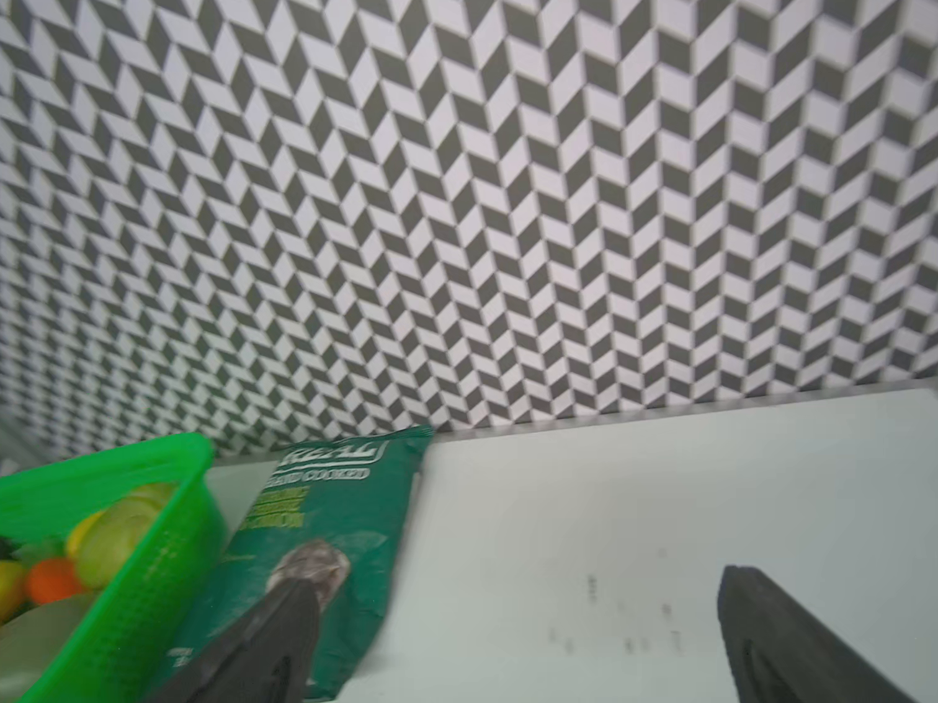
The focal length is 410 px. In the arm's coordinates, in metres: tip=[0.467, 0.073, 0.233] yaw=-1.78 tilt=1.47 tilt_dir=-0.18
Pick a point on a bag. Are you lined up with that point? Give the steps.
Bag: pixel (324, 522)
Spot straight below the gripper: below the image
Gap right in the image ≈ -0.195 m
Gap up in the image ≈ 0.178 m
Image right, in the arm's axes = (cos(yaw), sin(yaw)) = (cos(-1.78), sin(-1.78)) = (-0.208, -0.978)
Image up, in the arm's axes = (-sin(yaw), cos(yaw)) = (0.978, -0.208)
Move = gap right · image right + gap up · image up = -0.195 · (-0.208, -0.978) + 0.178 · (0.978, -0.208) = (0.215, 0.154) m
Goal = tip + move = (0.467, 0.073) + (0.215, 0.154) = (0.682, 0.227) m
Length of the move = √(0.215² + 0.154²) = 0.264 m
Lined up (within 0.02 m)? 0.264 ≥ 0.02, so no
